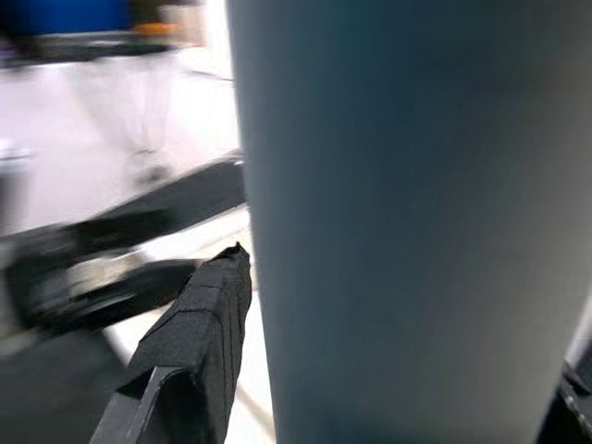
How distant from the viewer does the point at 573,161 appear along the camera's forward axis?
1.42 inches

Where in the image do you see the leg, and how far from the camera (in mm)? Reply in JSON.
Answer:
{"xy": [407, 222], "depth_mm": 37}

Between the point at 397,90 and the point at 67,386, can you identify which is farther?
the point at 67,386

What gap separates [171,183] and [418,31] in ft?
2.06

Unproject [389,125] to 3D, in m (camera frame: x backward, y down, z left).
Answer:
(-0.034, -0.008, -0.008)

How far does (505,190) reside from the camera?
0.04 metres

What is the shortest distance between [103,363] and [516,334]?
0.985 feet

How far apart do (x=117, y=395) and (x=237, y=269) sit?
0.120ft

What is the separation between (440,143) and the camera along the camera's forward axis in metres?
0.03

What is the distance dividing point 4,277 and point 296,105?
0.22 meters

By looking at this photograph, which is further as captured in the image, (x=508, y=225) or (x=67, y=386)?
(x=67, y=386)

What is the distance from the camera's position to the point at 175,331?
65mm

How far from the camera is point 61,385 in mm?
259

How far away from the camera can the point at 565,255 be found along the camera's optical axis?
41mm

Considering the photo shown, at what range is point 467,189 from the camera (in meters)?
0.04

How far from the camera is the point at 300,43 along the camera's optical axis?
0.113 ft

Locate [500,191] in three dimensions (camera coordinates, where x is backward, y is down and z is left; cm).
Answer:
(-3.6, -0.2, -2.0)

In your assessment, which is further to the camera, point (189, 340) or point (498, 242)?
point (189, 340)
